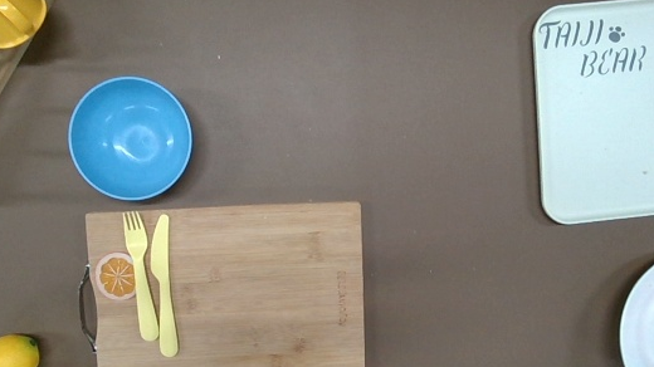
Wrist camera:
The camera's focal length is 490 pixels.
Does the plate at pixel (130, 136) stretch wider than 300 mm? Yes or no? No
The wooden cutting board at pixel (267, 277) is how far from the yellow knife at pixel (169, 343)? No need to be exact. About 144 mm
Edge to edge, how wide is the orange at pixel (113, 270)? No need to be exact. About 45 mm
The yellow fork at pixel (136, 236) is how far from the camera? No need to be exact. About 577 mm
